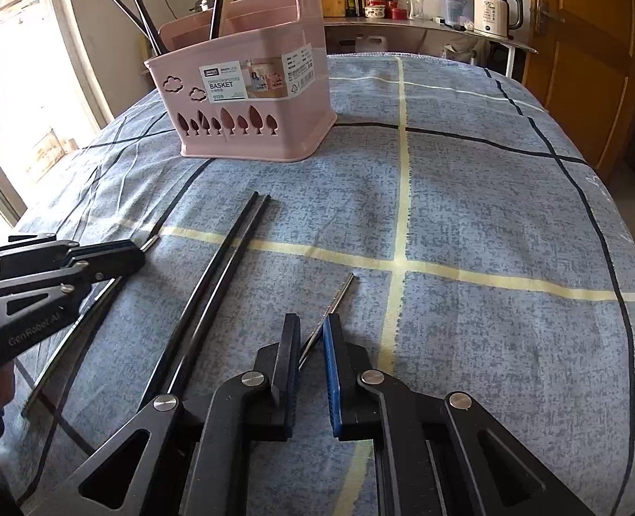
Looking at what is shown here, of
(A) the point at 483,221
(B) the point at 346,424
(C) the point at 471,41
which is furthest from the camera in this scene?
(C) the point at 471,41

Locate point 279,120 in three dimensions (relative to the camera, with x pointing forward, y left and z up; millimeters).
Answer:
(195, 28, 104)

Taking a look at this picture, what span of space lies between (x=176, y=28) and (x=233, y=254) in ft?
0.810

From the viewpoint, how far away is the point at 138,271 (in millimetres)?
163

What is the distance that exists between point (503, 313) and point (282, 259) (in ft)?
0.400

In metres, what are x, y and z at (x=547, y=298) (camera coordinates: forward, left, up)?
(0.117, -0.127, -0.023)

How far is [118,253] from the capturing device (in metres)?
0.147

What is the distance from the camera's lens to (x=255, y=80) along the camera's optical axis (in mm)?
171

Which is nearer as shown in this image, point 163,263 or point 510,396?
point 510,396

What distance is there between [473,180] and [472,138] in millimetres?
72

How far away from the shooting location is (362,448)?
0.093m

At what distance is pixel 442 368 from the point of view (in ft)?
0.357

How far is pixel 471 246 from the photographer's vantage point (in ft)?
0.474

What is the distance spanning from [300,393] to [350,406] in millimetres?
47

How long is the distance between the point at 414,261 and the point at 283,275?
0.228ft

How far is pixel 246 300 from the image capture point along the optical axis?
142 millimetres

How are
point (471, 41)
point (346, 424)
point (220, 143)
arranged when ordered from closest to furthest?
point (346, 424)
point (220, 143)
point (471, 41)

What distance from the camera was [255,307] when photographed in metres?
0.139

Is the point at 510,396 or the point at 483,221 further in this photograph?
the point at 483,221

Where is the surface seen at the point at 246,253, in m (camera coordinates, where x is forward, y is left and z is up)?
(0.163, 0.042, 0.003)

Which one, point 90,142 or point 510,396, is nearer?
point 510,396

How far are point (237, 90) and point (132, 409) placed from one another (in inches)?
8.70

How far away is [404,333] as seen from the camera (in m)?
0.121
